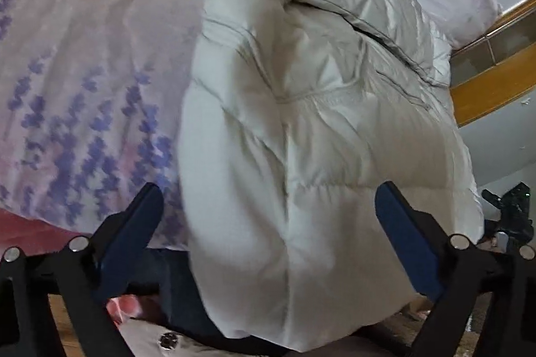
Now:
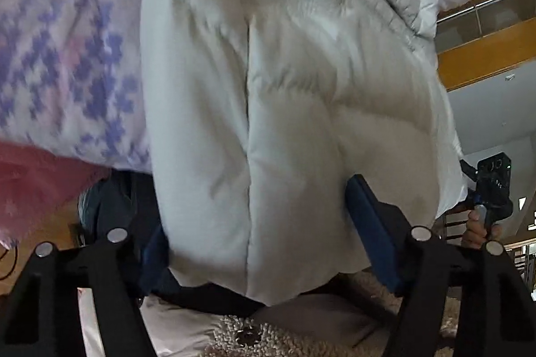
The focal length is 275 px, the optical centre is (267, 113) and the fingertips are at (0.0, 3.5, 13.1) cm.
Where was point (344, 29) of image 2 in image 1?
[365, 116]
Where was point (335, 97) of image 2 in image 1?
[359, 182]
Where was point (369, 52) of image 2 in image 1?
[388, 131]
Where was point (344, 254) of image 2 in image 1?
[368, 305]
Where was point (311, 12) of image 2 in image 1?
[335, 103]
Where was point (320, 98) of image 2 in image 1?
[346, 187]
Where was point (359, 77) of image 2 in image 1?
[380, 161]
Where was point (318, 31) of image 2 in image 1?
[342, 123]
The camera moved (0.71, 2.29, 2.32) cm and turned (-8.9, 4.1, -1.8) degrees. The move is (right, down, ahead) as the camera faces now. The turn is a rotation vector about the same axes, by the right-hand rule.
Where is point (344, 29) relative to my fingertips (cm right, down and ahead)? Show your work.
In image 1: (365, 116)
Lens distortion: too large to triangulate
Estimated depth ~ 13.3 cm
Right of the camera ~ 3.9 cm
Down from the camera ~ -4.3 cm
Offset = (right, down, depth) - fingertips = (3.9, -4.3, 13.3) - (0.0, 3.5, 13.1) = (3.9, -7.8, 0.2) cm
Between the fingers? no
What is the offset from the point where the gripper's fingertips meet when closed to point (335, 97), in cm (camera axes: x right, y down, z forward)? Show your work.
In image 1: (359, 182)
Lens distortion: too large to triangulate
Estimated depth ~ 12.0 cm
Right of the camera = (x - centre x) * depth / focal length = (335 - 267) * 12.0 / 275 = 3.0 cm
Down from the camera = (y - centre y) * depth / focal length = (97 - 113) * 12.0 / 275 = -0.7 cm
Offset = (right, down, depth) - fingertips = (3.0, -0.7, 12.0) - (0.0, 3.5, 13.1) = (3.0, -4.2, -1.1) cm
Between the fingers? no
